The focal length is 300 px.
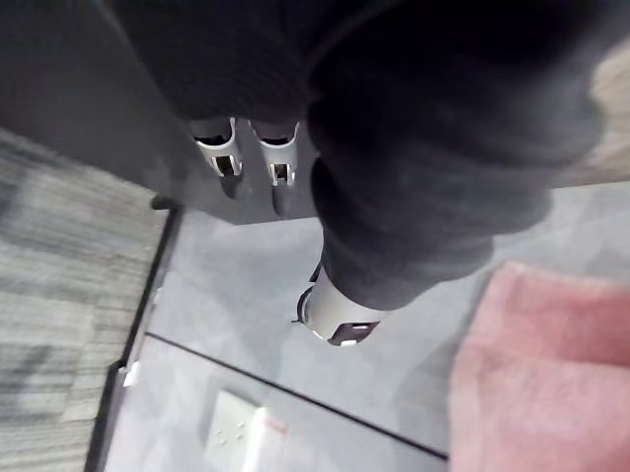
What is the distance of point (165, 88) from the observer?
74 mm

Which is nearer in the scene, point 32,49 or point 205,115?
point 205,115

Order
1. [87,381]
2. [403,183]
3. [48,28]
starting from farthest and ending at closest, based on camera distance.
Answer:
1. [87,381]
2. [48,28]
3. [403,183]

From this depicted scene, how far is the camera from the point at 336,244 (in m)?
0.08

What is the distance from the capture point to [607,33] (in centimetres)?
3.6

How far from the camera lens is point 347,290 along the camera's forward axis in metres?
0.11

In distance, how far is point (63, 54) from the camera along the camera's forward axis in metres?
0.19

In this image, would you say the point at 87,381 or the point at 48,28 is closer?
the point at 48,28

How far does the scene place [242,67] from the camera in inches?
2.52

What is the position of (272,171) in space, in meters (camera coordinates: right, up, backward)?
(-0.023, 0.035, -0.164)

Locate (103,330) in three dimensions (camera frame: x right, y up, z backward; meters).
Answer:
(-0.391, -0.175, -0.562)

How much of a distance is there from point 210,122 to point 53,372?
0.61 metres

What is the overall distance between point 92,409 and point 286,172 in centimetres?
64.3

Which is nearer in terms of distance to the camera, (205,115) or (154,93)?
(205,115)

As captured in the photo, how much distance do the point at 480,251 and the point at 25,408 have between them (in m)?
0.70

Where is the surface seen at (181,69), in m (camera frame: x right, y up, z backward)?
(-0.029, 0.036, -0.067)

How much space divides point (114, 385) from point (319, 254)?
19.02 inches

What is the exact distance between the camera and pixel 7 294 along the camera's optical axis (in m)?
0.47

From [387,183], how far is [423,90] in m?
0.01

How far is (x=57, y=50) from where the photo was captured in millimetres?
190

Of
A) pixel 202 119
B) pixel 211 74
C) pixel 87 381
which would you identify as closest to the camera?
pixel 211 74

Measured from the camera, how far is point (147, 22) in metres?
0.06

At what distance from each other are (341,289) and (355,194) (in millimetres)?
59
